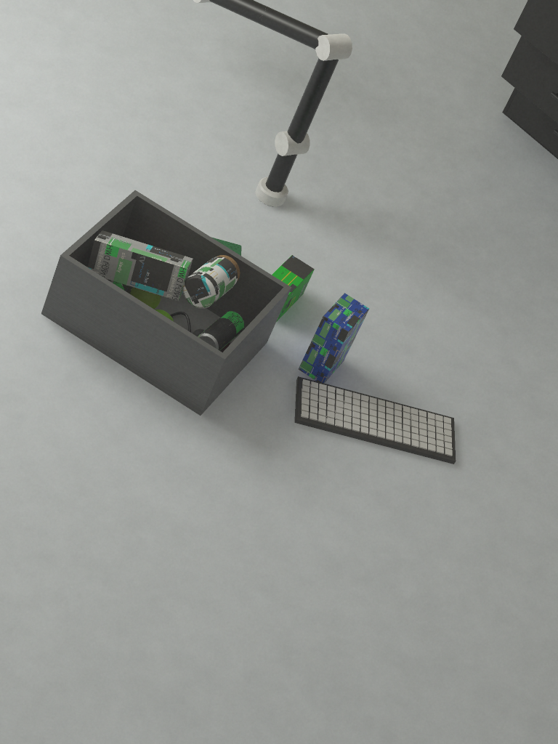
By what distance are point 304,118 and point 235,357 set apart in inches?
27.44

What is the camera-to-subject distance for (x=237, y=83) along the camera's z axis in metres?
4.778

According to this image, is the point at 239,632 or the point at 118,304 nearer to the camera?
the point at 239,632

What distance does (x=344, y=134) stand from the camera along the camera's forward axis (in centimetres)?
477.2

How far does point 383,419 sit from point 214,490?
1.522 ft

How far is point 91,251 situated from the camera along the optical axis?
4.003 metres

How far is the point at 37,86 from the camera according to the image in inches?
177.56

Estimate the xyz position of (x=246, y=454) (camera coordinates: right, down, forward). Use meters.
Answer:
(-0.066, 0.168, 3.887)

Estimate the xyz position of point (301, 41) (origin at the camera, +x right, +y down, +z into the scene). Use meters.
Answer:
(0.051, -0.731, 4.217)

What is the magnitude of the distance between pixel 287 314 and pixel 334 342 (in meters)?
0.234

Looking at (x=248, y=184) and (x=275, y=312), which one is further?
(x=248, y=184)

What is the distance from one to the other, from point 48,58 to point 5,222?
24.79 inches

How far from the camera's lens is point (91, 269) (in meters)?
3.935

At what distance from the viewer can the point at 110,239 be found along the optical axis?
394.0 centimetres

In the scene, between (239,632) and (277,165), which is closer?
(239,632)

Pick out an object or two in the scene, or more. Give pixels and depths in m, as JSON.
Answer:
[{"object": "box", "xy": [333, 338], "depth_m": 4.023}, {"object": "jar", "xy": [211, 281], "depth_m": 3.902}]

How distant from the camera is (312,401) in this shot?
4034 mm

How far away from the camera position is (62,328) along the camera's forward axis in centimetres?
397.1
